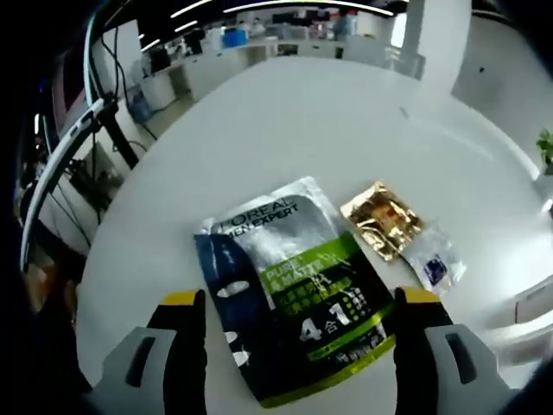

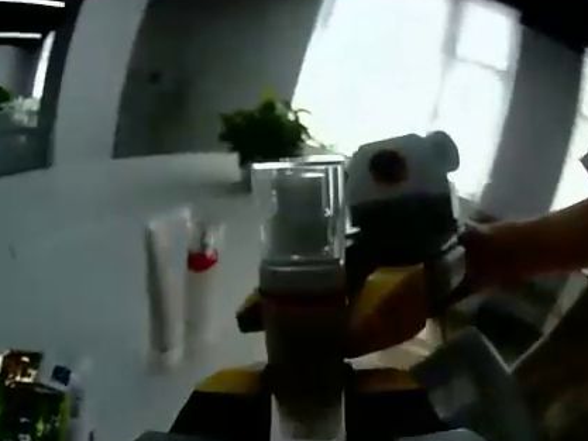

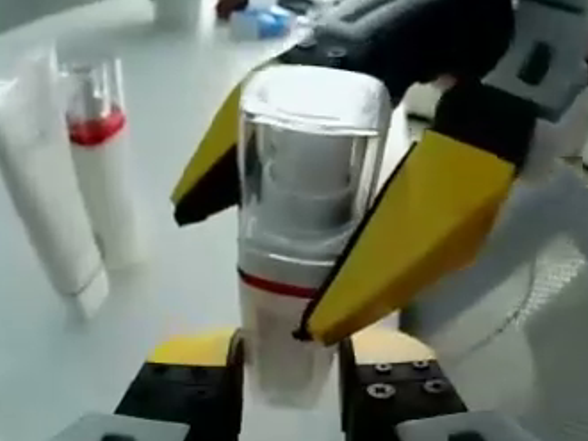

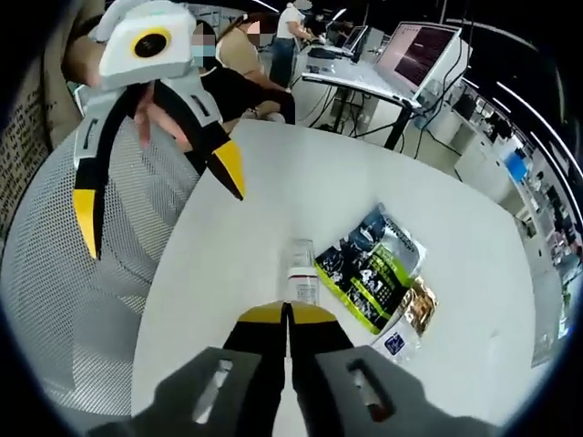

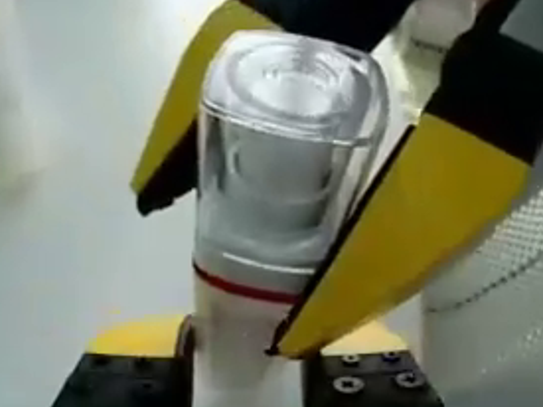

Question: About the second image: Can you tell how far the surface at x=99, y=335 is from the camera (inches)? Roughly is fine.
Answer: That's 12 inches.

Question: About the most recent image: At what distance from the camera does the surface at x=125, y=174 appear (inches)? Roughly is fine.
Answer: Roughly 8 inches from the viewpoint.

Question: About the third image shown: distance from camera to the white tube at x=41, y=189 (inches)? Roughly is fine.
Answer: Looks like 6 inches.

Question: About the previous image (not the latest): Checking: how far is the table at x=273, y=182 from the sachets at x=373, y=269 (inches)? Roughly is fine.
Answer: 7 inches

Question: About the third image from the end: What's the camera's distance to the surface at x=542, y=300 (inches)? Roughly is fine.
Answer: It's about 8 inches away.

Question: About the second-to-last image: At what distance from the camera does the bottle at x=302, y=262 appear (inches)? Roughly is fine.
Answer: Roughly 8 inches.

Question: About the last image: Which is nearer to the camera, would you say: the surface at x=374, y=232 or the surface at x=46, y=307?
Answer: The surface at x=374, y=232, by the look of it.

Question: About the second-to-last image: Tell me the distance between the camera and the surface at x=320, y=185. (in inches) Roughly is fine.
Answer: Somewhere near 11 inches.

